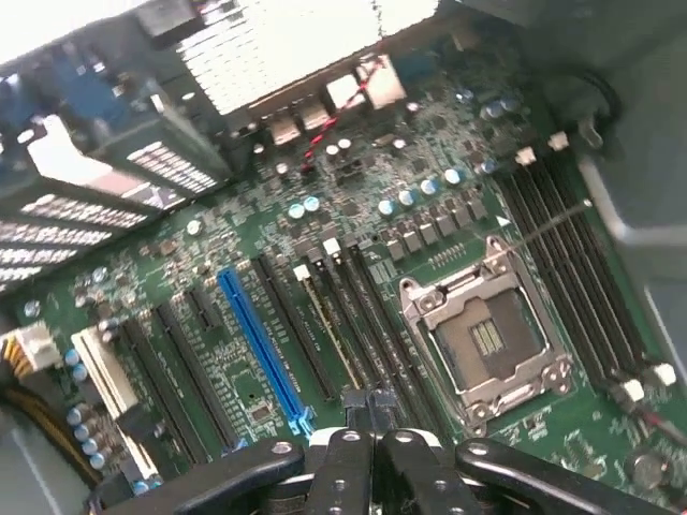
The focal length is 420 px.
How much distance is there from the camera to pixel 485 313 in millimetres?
241

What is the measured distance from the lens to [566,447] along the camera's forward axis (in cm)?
24.8

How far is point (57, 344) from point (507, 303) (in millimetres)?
255

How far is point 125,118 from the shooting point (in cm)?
12.6

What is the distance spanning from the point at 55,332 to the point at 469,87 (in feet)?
0.895

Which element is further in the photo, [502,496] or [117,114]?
[117,114]

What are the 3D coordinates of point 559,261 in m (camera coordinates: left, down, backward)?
(-0.125, -0.001, -0.241)

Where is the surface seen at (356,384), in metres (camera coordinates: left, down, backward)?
(-0.008, 0.069, -0.240)

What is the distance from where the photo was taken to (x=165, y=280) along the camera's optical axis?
0.237 m

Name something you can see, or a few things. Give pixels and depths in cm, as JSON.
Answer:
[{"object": "socket", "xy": [490, 337], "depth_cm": 24.3}]

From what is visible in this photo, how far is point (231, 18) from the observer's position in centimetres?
13.2

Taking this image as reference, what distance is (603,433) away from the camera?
0.249 metres

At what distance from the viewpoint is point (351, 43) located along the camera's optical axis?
0.191m

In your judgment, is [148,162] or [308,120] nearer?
[148,162]

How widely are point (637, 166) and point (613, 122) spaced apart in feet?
0.083

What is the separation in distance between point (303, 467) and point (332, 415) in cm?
14.8

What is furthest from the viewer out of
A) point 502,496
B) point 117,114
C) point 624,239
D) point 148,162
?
point 624,239

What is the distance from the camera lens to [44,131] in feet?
0.414
